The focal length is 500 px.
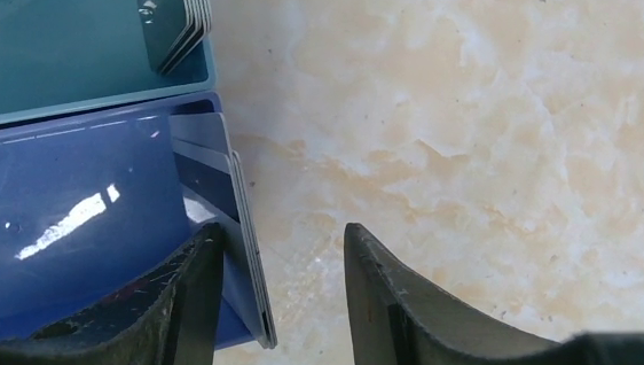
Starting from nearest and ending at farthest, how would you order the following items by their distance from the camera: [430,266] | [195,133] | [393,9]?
1. [195,133]
2. [393,9]
3. [430,266]

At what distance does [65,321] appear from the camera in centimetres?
7.5

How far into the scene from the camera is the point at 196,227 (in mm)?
192

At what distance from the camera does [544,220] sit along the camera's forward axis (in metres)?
0.255

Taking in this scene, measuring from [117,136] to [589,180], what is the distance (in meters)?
0.229

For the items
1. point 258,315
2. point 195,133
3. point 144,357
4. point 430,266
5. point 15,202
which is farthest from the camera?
point 430,266

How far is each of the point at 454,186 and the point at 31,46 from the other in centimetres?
19.1

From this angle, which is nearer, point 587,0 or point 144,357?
point 144,357

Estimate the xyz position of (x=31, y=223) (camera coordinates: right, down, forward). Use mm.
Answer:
(-114, 16, 188)

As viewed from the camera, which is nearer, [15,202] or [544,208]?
[15,202]

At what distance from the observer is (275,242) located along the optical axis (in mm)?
219

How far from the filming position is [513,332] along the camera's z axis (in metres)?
0.076

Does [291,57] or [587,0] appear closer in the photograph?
[291,57]

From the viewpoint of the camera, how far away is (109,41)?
0.188 metres

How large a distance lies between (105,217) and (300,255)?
0.276 ft

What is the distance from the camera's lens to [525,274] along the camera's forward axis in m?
0.255

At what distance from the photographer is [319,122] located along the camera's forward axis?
0.218 meters

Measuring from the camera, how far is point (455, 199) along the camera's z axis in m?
0.240

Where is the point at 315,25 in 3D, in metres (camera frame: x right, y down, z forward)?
(-0.003, -0.068, 0.212)

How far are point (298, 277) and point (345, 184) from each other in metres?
0.047

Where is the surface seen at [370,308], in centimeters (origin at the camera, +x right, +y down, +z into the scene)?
(0.9, 2.4, 9.8)

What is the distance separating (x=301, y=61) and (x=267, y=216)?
0.226 ft
